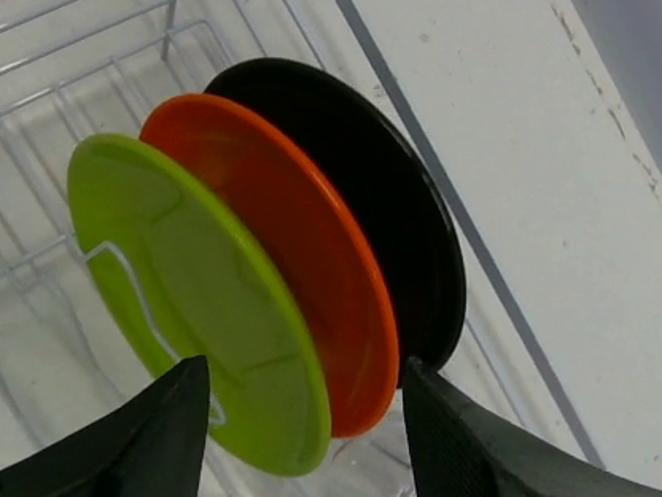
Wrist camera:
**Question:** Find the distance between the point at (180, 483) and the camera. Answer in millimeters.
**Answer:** It's 104 mm away.

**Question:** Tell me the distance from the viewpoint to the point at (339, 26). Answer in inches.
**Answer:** It's roughly 14 in from the lens.

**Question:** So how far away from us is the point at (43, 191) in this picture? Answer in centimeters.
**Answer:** It's about 29 cm away.

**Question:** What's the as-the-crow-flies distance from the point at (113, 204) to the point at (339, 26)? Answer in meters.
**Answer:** They're about 0.19 m apart.

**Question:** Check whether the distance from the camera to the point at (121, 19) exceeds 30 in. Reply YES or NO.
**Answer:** NO

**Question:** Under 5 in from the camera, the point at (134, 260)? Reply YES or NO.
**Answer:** NO

